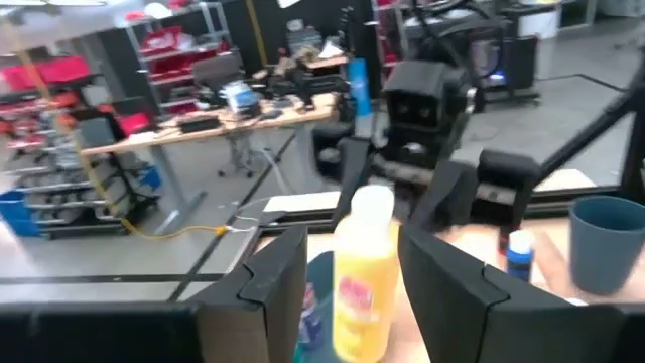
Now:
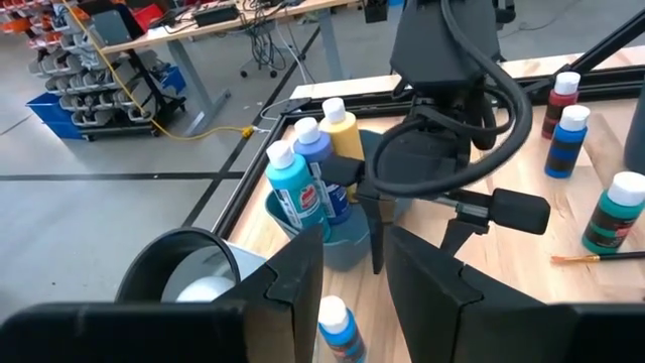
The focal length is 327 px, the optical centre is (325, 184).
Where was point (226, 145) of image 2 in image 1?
[197, 245]
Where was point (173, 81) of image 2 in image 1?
[150, 179]
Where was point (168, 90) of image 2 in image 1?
[144, 188]
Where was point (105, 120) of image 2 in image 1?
[71, 218]
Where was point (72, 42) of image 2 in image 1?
[51, 144]
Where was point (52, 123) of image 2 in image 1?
[13, 221]
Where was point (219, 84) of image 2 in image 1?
[195, 182]
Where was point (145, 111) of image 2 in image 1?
[117, 210]
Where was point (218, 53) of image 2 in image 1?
[197, 154]
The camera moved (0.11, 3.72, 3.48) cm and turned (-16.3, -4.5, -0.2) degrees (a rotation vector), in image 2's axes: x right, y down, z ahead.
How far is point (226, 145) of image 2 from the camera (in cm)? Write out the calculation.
Same point in image 1: (197, 245)
Lens distortion: small
Corrected for the turn = (197, 245) rotated by (16.3, 4.5, 0.2) degrees = (227, 150)
Parallax in y = 150 - 145 = 5 px, too small to triangulate
Estimated depth ≈ 245.7 cm
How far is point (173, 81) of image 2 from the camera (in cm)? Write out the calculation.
Same point in image 1: (150, 179)
Lens distortion: small
Corrected for the turn = (150, 179) rotated by (16.3, 4.5, 0.2) degrees = (175, 84)
Parallax in y = 84 - 81 = 3 px, too small to triangulate
Estimated depth ≈ 316.0 cm
